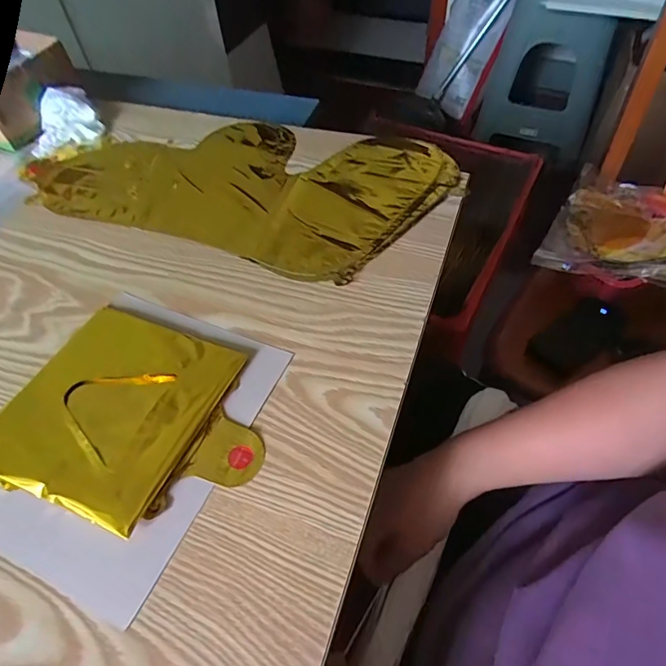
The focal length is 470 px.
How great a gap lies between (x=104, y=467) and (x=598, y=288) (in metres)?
0.721

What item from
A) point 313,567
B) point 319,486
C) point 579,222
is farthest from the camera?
point 579,222

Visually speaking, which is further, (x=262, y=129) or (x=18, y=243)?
(x=262, y=129)

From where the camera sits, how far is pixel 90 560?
0.893 ft

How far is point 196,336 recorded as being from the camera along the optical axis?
14.33 inches

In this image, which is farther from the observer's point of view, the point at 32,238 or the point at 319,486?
the point at 32,238

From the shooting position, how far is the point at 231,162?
0.494 m

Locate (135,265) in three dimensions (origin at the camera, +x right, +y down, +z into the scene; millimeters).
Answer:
(-177, -60, 422)

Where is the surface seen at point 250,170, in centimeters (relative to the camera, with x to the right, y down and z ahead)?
(-8.5, -16.8, 48.5)

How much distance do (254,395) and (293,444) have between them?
0.154 feet

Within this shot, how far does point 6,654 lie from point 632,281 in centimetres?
81.9

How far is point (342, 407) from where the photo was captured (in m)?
0.321

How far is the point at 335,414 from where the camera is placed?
318 mm

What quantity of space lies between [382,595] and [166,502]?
0.205m

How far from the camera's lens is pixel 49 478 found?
0.970 feet

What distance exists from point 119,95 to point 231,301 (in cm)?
47.0

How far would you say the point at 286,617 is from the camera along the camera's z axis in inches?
9.85

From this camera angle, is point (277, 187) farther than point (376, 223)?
Yes

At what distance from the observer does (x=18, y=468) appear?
30.3 cm

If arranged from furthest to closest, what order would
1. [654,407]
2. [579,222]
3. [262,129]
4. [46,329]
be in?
[579,222] → [262,129] → [46,329] → [654,407]

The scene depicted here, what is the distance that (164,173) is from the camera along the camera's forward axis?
1.620 ft

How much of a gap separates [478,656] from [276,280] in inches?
12.23

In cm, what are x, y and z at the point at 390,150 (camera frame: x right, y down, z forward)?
(6.0, -19.0, 48.9)
